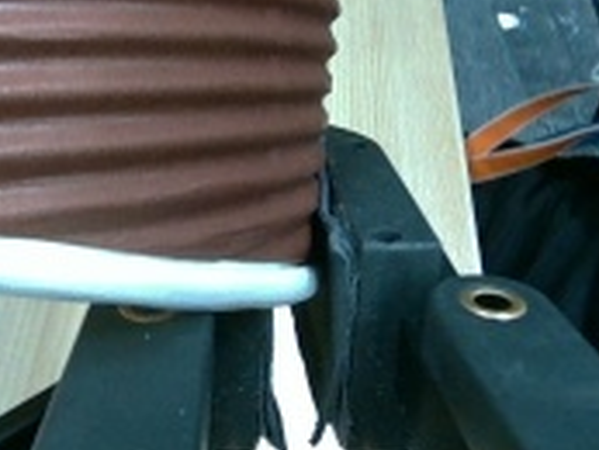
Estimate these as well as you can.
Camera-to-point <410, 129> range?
I'd say 0.281 m.
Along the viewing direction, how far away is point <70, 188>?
Estimated at 0.065 m.
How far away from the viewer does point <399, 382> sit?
The depth is 0.086 m.
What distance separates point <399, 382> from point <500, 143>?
About 0.288 m.
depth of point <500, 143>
I'd estimate 0.357 m.
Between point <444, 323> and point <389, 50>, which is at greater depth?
Point <389, 50>.
